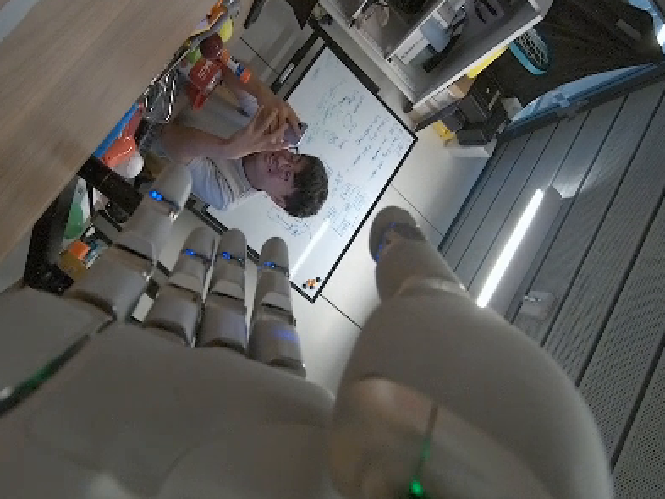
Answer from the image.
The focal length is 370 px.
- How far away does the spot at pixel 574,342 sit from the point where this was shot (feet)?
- Around 5.2 ft.
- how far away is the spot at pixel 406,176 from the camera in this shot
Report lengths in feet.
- The depth is 8.8 ft.
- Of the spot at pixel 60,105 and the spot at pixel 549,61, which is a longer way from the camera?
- It's the spot at pixel 549,61.
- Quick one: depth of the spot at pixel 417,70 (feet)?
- 8.3 ft or so.
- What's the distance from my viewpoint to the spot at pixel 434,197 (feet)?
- It's about 9.1 ft away.
